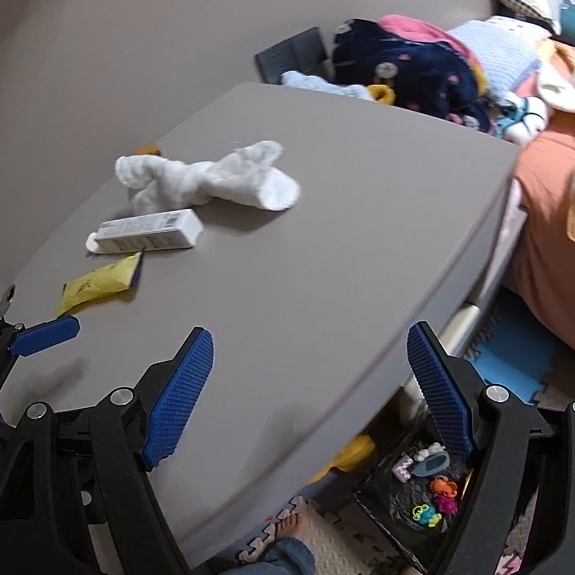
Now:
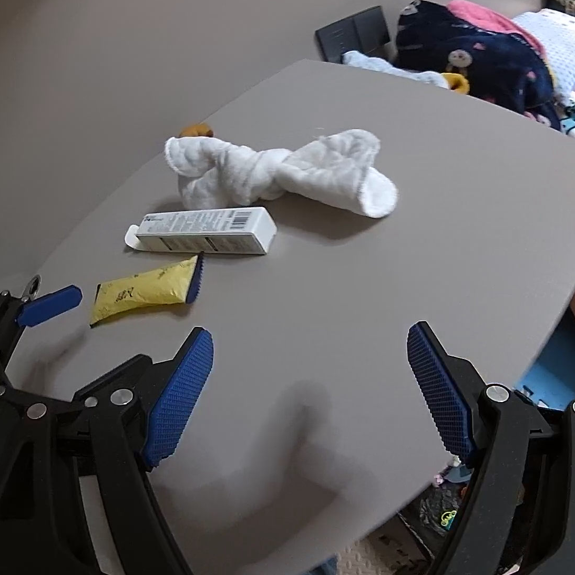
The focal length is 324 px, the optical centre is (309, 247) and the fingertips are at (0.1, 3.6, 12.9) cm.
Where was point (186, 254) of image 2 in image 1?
[133, 252]
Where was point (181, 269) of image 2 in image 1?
[127, 262]
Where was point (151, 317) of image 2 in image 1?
[106, 305]
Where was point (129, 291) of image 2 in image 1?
[87, 283]
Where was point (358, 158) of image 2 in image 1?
[260, 163]
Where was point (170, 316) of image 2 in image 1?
[120, 302]
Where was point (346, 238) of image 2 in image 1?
[253, 230]
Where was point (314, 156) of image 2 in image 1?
[232, 165]
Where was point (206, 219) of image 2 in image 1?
[147, 221]
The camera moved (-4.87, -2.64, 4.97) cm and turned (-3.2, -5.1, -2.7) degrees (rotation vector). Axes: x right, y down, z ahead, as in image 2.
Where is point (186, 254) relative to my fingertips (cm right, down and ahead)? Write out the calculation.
In image 1: (133, 252)
Lens distortion: significant, but it mostly cancels in the depth
Corrected for the turn = (133, 252) rotated by (3.2, 5.1, 2.7) degrees = (169, 227)
Shift in y = 227 - 254 = -27 px
Pixels from centre = 227 - 247 = -20 px
Depth = (focal length × move down - pixels from centre × move ahead) / shift = (324 × (-2.64) - (-20) × 4.97) / (-27) = (-855.36 - (-99.4)) / (-27) = -755.96 / (-27) = 28.0 cm
Right of the camera ≈ -11.2 cm
Down from the camera ≈ 0.6 cm
Offset = (right, down, depth) - fingertips = (-11.2, 0.6, 28.0) - (0.1, 3.6, 12.9) = (-11.3, -3.0, 15.1) cm
Between the fingers? no
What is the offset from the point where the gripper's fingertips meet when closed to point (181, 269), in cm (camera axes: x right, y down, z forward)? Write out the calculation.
In image 1: (127, 262)
Lens distortion: significant, but it mostly cancels in the depth
Corrected for the turn = (127, 262) rotated by (3.2, 5.1, 2.7) degrees = (163, 236)
Shift in y = 236 - 269 = -33 px
Pixels from centre = 236 - 247 = -11 px
Depth = (focal length × move down - pixels from centre × move ahead) / shift = (324 × (-2.64) - (-11) × 4.97) / (-33) = (-855.36 - (-54.67)) / (-33) = -800.69 / (-33) = 24.3 cm
Right of the camera ≈ -10.1 cm
Down from the camera ≈ 1.7 cm
Offset = (right, down, depth) - fingertips = (-10.1, 1.7, 24.3) - (0.1, 3.6, 12.9) = (-10.2, -1.9, 11.4) cm
Between the fingers? no
